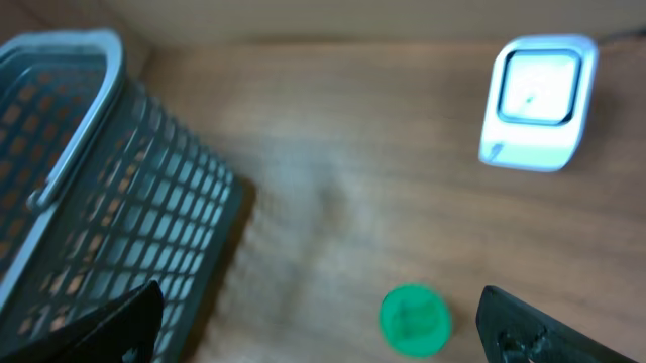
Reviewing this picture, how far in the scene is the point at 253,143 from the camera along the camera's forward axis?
57.0 centimetres

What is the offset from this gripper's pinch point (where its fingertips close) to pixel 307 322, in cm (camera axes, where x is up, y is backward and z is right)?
(-15.0, -33.0, -1.6)

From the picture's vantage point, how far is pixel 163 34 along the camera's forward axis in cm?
72.5

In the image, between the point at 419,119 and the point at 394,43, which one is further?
the point at 394,43

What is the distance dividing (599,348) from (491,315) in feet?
0.091

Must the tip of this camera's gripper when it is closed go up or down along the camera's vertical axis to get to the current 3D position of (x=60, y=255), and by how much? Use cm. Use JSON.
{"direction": "down", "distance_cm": 3.1}

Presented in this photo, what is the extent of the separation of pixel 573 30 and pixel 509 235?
28.0 cm

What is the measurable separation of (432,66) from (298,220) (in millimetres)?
308

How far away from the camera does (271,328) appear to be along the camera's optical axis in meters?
0.440

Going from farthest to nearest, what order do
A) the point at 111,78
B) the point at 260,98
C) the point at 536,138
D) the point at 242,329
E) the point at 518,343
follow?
the point at 260,98 > the point at 242,329 > the point at 536,138 > the point at 111,78 > the point at 518,343

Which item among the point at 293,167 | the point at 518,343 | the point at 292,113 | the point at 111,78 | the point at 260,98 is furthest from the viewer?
the point at 260,98

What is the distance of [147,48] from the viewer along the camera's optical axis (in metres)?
0.784

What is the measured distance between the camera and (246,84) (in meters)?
0.631

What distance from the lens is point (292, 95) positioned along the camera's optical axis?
0.577m

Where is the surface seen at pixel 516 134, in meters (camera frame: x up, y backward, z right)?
(0.050, -0.354, 0.213)

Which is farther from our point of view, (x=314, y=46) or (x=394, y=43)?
(x=314, y=46)

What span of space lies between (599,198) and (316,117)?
383 millimetres

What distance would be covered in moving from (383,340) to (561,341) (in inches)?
14.11

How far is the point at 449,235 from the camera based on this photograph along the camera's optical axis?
400 millimetres

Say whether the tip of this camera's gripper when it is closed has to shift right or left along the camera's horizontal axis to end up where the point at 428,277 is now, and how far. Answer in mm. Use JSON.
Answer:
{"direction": "right", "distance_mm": 130}

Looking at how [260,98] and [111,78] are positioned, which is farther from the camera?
[260,98]

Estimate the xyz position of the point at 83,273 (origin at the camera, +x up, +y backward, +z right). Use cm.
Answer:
(-8.9, -30.8, -22.5)

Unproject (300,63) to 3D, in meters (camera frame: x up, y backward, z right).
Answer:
(0.215, -0.598, -0.036)

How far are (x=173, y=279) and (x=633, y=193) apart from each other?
1.776 ft

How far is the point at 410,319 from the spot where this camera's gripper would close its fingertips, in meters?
0.248

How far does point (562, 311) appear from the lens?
33.3 cm

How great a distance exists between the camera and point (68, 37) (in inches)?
13.90
